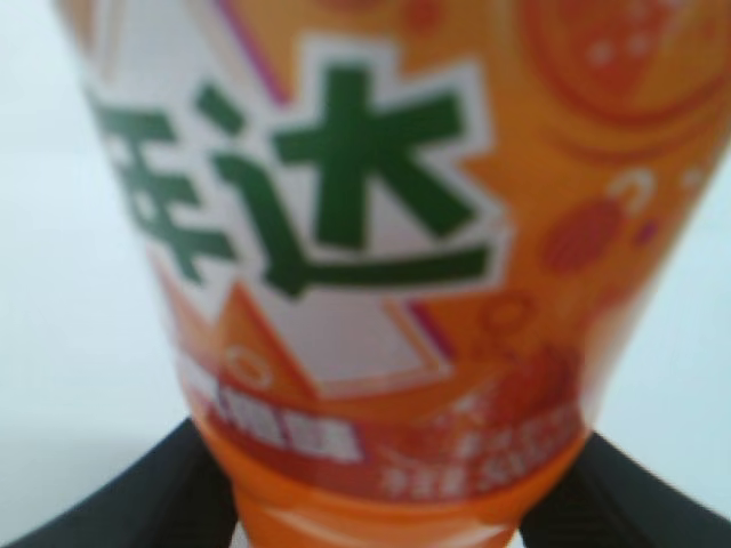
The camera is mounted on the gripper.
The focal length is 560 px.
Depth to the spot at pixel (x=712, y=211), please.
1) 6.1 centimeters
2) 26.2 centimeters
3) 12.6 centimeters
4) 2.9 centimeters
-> 2)
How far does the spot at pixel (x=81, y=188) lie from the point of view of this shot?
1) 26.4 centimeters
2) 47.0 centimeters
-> 1)
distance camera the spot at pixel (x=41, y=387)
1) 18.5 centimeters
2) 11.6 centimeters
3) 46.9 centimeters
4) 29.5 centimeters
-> 1)
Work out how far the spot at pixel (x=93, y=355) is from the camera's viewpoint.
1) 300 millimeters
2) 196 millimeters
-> 2)
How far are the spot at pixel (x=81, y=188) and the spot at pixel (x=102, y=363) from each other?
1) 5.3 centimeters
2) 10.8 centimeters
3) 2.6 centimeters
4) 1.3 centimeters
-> 2)
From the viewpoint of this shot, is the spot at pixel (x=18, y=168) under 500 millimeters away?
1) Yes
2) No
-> 1)
